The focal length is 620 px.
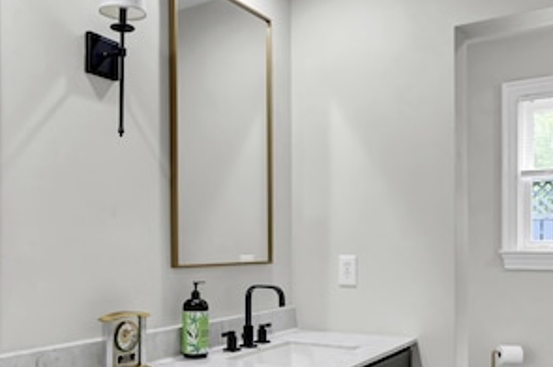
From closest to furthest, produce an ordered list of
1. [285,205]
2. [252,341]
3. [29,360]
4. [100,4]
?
[29,360], [100,4], [252,341], [285,205]

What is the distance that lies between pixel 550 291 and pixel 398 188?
1.58 m

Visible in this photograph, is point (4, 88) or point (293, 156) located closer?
point (4, 88)

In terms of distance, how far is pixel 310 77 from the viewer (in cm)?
279

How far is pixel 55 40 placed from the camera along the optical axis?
173 centimetres

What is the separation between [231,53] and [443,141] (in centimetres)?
87

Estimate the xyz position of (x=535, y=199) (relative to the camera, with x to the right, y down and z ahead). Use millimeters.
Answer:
(1487, 104, 3672)

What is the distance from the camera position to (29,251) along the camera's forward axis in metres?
1.60

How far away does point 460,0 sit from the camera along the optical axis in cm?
248

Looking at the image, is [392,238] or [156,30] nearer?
[156,30]

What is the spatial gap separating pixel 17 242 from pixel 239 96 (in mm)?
1138

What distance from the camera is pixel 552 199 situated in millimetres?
3620

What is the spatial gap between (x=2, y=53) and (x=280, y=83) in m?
1.36

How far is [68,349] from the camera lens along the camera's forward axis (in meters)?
1.63

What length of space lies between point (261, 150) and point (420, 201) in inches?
26.2

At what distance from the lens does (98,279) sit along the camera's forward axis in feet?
5.89

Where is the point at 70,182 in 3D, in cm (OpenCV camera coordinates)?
(-58, 0, 174)

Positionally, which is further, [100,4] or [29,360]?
[100,4]

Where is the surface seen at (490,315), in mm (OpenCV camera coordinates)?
(1266, 791, 3680)

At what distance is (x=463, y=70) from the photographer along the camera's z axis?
8.35 feet

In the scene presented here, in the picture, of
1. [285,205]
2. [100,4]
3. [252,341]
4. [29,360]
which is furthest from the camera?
[285,205]

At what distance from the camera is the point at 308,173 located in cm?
274

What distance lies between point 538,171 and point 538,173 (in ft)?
0.04
